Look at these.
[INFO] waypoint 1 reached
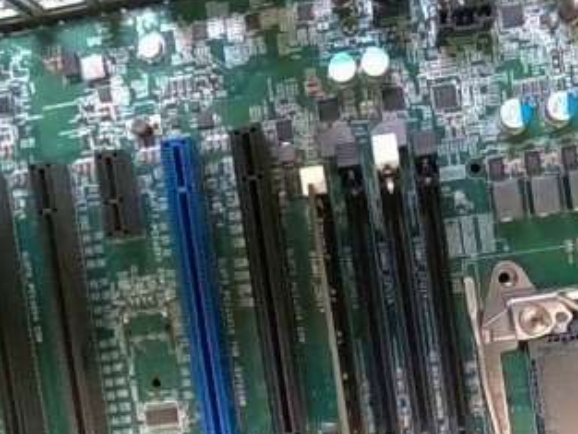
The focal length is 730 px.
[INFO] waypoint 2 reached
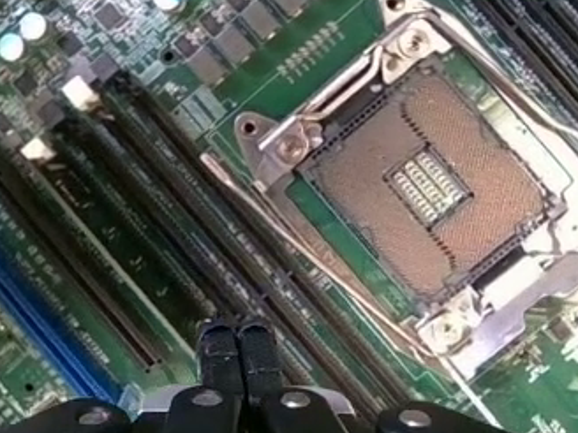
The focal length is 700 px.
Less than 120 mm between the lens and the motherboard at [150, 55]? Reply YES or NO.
NO.
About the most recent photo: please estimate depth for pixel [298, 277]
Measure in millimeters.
209 mm.
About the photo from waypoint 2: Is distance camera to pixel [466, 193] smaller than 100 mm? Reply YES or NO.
NO.
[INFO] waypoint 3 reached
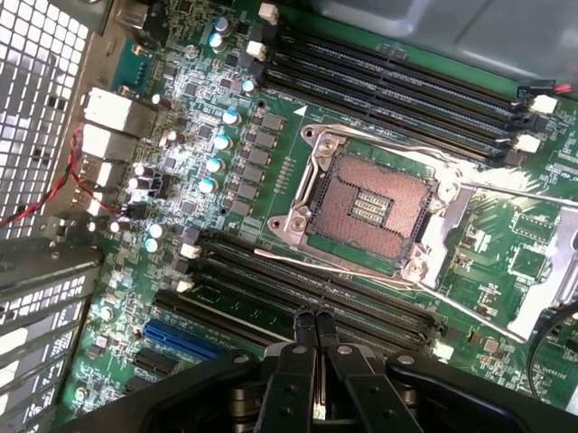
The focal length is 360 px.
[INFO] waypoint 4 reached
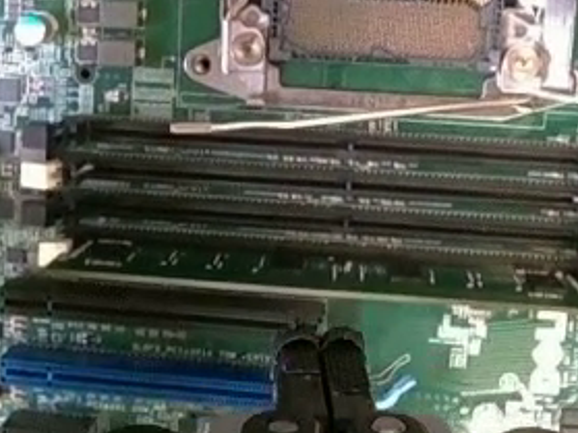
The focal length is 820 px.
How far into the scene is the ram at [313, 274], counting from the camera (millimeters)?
210 mm.
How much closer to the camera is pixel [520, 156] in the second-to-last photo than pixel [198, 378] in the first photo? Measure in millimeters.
33 mm.
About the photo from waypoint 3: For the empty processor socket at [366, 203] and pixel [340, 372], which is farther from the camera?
The empty processor socket at [366, 203].
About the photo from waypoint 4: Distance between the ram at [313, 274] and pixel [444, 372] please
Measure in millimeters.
50 mm.
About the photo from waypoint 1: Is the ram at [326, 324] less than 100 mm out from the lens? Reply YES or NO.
NO.
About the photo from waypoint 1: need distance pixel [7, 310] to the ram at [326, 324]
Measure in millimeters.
95 mm.
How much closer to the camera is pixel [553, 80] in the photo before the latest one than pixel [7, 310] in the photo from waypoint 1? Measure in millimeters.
42 mm.
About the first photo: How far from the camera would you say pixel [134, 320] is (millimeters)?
220 mm.
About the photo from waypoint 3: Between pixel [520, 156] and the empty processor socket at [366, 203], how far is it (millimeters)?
78 mm.
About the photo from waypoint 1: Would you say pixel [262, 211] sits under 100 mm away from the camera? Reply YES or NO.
NO.
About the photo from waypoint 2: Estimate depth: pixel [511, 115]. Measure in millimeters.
210 mm.
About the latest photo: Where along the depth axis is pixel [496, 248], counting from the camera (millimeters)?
218 mm.
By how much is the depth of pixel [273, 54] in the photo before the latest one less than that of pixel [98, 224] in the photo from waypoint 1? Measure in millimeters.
30 mm.
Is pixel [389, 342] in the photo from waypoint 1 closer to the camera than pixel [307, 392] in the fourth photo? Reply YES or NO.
NO.
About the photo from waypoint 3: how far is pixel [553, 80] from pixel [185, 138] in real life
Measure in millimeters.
197 mm.
